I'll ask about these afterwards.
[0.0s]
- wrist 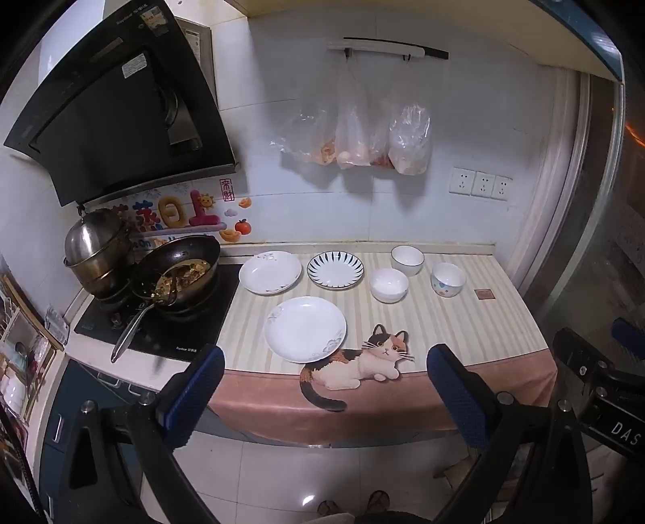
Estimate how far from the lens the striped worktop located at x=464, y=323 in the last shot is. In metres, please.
0.632 m.

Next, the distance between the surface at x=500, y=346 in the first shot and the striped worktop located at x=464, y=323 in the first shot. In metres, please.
0.138 m.

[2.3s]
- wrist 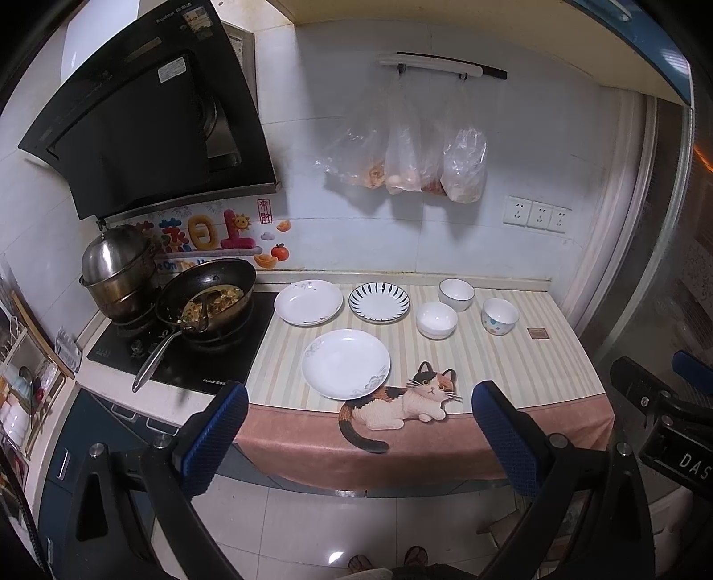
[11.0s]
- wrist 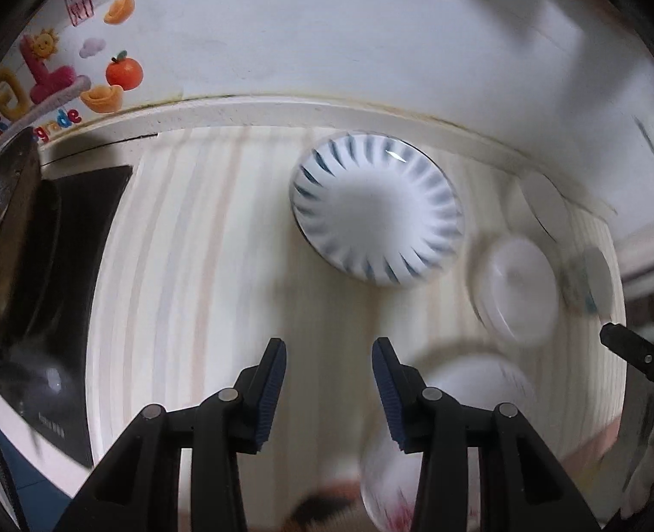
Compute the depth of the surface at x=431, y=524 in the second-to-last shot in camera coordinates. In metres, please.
0.888 m.

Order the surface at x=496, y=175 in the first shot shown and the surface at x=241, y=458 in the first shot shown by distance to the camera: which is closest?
The surface at x=496, y=175 in the first shot shown.

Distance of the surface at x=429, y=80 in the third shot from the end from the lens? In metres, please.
0.486 m.

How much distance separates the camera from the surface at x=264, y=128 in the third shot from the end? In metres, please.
0.610 m.

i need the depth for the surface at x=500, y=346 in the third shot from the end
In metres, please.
0.555 m.

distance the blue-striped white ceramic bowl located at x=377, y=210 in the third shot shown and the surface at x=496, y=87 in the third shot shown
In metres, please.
0.238 m.

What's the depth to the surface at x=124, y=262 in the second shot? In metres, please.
0.610 m.

